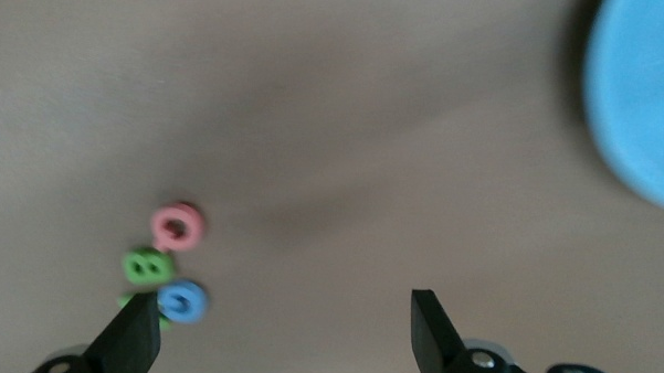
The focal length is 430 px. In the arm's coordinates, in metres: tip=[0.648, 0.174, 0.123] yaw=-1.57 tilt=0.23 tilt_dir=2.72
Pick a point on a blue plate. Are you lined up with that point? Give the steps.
Blue plate: pixel (623, 83)
Going straight down, the gripper lands at: (312, 174)
Gap right in the image ≈ 0.177 m
Gap up in the image ≈ 0.064 m
Image right, in the arm's axes = (cos(yaw), sin(yaw)) = (cos(-1.57), sin(-1.57)) = (0.001, -1.000)
Image up, in the arm's axes = (-sin(yaw), cos(yaw)) = (1.000, 0.001)
Move = gap right × image right + gap up × image up = 0.177 × (0.001, -1.000) + 0.064 × (1.000, 0.001) = (0.064, -0.177) m
Target = tip + move = (0.648, 0.174) + (0.064, -0.177) = (0.712, -0.003) m
Length of the move = √(0.064² + (-0.177)²) = 0.188 m
Lined up (within 0.02 m)? 0.188 ≥ 0.02, so no
